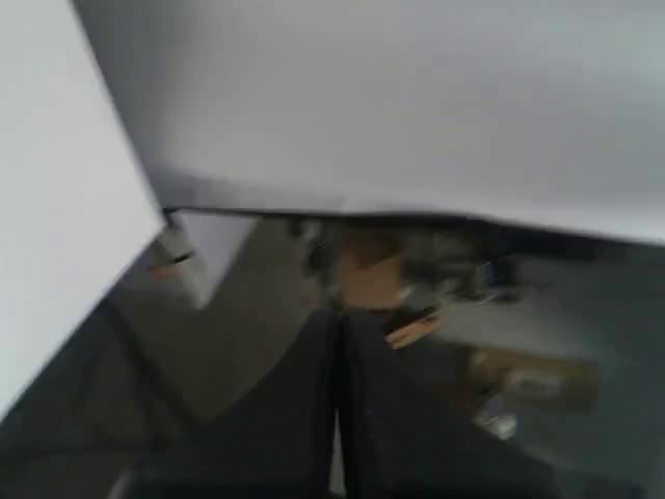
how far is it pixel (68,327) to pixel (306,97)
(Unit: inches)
approximately 13.3 inches
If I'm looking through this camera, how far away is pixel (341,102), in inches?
approximately 22.2 inches
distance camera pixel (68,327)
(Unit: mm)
approximately 501 millimetres
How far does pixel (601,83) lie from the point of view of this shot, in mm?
approximately 493 millimetres
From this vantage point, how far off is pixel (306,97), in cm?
approximately 56.9 centimetres
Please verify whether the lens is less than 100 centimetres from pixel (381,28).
yes
